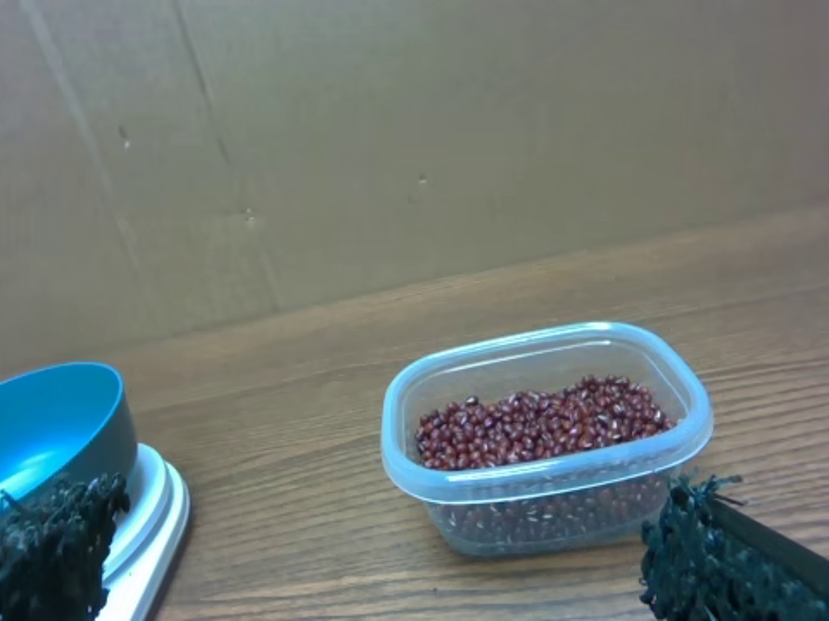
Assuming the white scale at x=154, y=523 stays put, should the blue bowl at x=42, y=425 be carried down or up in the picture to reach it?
Down.
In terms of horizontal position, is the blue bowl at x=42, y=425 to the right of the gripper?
No.
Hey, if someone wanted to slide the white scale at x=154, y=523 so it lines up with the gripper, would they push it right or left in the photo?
Right.
